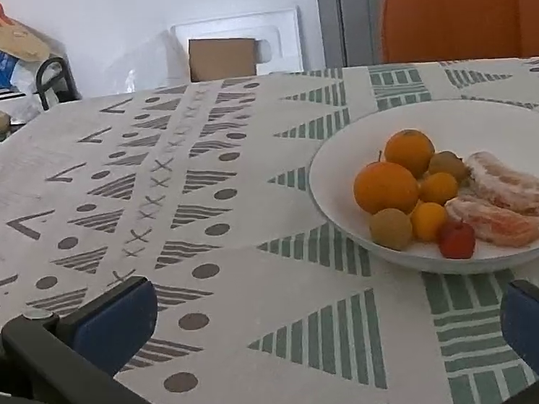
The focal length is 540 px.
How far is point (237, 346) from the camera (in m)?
0.289
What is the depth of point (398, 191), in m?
0.351
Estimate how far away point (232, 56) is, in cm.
186.1
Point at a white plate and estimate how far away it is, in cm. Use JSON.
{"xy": [528, 140], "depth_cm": 40.5}
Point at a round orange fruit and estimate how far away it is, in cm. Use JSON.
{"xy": [428, 218], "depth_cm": 33.6}
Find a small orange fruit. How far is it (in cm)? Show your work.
Position in the image: (408, 147)
Opposite edges: (390, 138), (430, 161)
Apparent size = √((430 − 390)² + (161 − 138)²) = 46 px
Physical size ≈ 3.5 cm
Distance = focal length × physical size ÷ apparent size = 540 × 3.5 ÷ 46 = 41.1 cm
